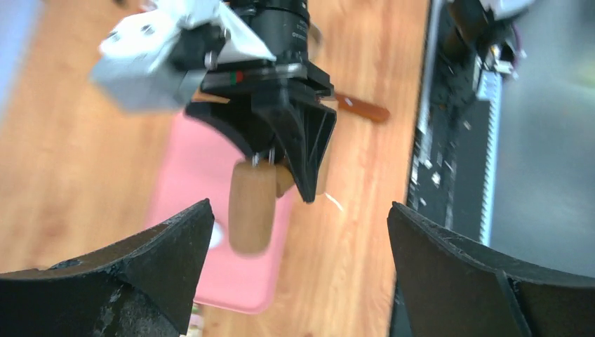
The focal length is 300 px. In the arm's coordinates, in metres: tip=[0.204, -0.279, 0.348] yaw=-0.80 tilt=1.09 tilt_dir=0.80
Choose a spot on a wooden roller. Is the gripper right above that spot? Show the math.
Wooden roller: pixel (252, 193)
Where the gripper would land: (310, 225)
Offset right in the picture ≈ -0.031 m
Offset up in the picture ≈ 0.010 m
Picture right, in the arm's axes = (cos(yaw), sin(yaw)) = (cos(-0.80), sin(-0.80)) = (0.697, -0.717)
Picture up, in the arm's axes = (-sin(yaw), cos(yaw)) = (0.717, 0.697)
Move = offset right · picture right + offset up · picture up = -0.031 · (0.697, -0.717) + 0.010 · (0.717, 0.697) = (-0.014, 0.029) m
New position = tip + move = (0.204, -0.279) + (-0.014, 0.029) = (0.190, -0.250) m
Length of the move = √((-0.014)² + 0.029²) = 0.032 m
Lined up (within 0.02 m)? 0.032 ≥ 0.02, so no
